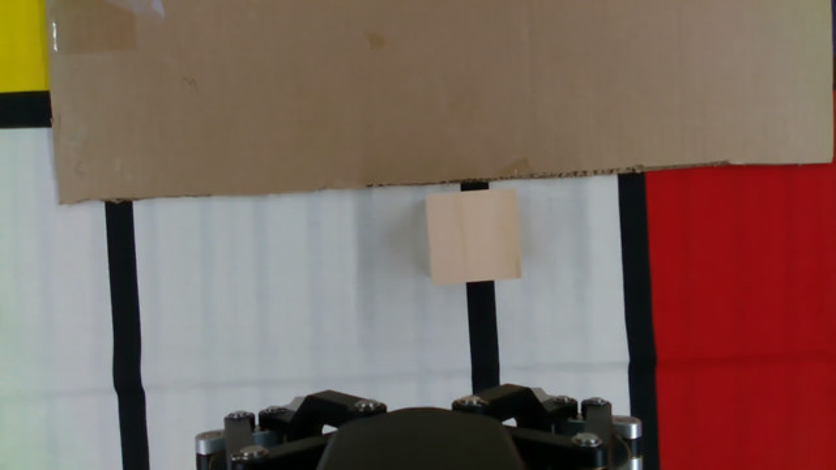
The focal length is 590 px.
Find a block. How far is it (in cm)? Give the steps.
Location: (472, 216)
Edge pixels: (470, 192), (477, 280)
Span in the image = √((477 − 470)² + (280 − 192)²) = 88 px
True span ≈ 5.9 cm
Distance from the camera = focal length × true span / span in the image = 590 × 5.9 / 88 = 39.6 cm
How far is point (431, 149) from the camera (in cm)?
43.8
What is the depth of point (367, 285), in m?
0.44
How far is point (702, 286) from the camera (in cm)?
44.7
